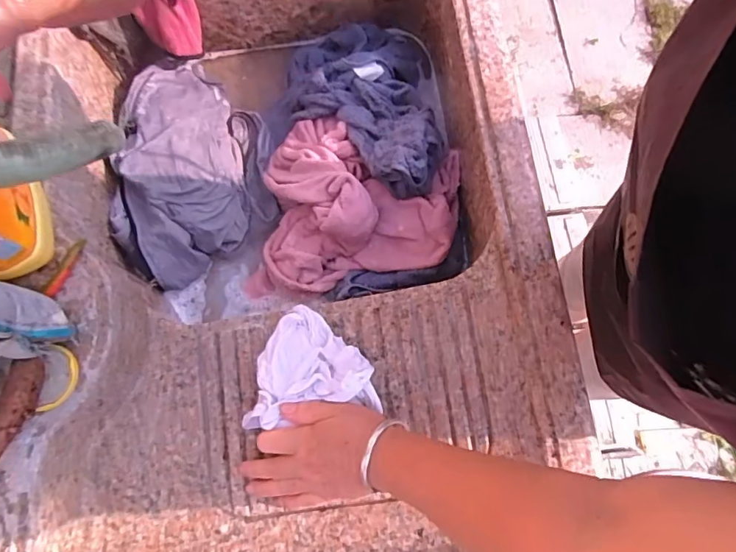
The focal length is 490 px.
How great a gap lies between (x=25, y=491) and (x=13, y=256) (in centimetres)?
20.5

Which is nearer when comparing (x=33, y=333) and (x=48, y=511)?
(x=33, y=333)

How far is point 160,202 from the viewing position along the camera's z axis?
61.7 centimetres

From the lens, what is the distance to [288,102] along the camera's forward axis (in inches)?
27.57

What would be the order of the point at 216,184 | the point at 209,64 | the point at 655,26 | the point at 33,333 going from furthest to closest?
the point at 655,26
the point at 209,64
the point at 216,184
the point at 33,333

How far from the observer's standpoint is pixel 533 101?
4.841 ft

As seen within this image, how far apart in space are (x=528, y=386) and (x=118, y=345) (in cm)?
39.6

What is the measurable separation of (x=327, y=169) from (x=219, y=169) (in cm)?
14.9

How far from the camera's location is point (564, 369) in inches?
17.89

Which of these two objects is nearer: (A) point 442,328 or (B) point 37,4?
(B) point 37,4

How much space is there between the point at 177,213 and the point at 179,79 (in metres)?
0.197

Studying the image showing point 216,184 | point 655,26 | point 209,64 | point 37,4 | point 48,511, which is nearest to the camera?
point 37,4

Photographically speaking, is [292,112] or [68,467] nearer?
[68,467]

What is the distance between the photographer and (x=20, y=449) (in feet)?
1.471

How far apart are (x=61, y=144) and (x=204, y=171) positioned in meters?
0.386

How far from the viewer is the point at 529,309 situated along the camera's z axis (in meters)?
0.473

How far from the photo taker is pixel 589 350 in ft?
3.054

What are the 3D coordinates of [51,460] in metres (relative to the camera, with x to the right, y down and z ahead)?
(-0.291, 0.170, 0.467)

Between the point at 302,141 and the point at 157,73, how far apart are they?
218mm

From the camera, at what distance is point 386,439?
428mm

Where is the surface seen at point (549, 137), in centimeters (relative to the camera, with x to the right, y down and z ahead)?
(51.3, -39.2, 137.8)

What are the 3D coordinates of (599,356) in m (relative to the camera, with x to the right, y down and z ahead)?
(0.349, 0.121, 0.731)

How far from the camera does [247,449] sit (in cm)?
51.6
